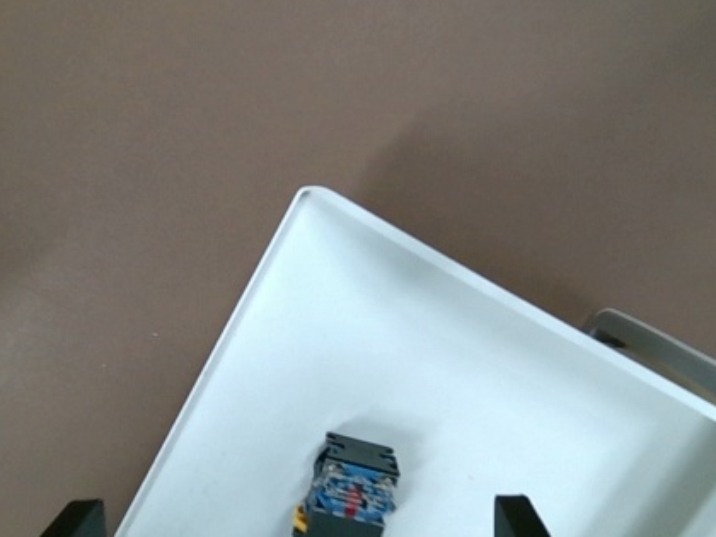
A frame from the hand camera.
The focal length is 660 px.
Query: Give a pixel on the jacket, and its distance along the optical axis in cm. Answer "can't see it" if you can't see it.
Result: can't see it
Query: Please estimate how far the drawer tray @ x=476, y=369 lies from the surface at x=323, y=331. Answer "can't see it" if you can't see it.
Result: 7.1 cm
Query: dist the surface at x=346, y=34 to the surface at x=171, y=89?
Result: 9.8 cm
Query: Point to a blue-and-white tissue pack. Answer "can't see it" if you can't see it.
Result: can't see it
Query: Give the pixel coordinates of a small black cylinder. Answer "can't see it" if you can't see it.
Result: can't see it
